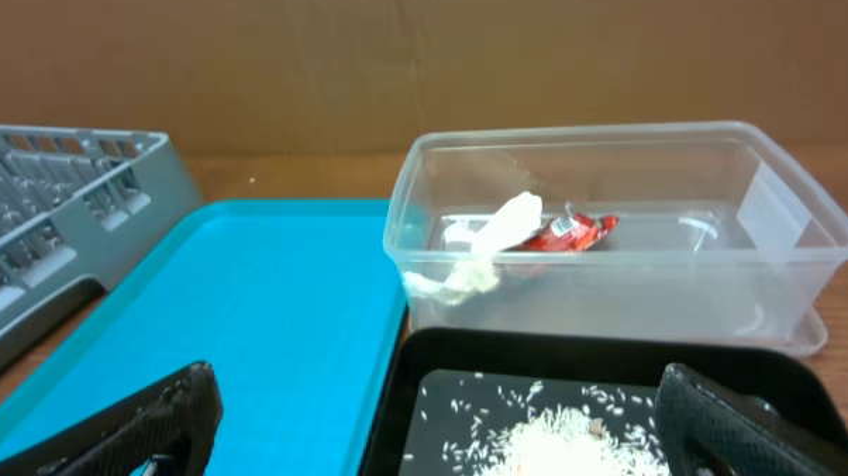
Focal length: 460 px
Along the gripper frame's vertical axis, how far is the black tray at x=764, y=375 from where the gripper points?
Move 14.6 centimetres down.

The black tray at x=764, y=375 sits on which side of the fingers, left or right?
I'd say right.

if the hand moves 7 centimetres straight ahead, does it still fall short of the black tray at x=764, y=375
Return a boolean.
True

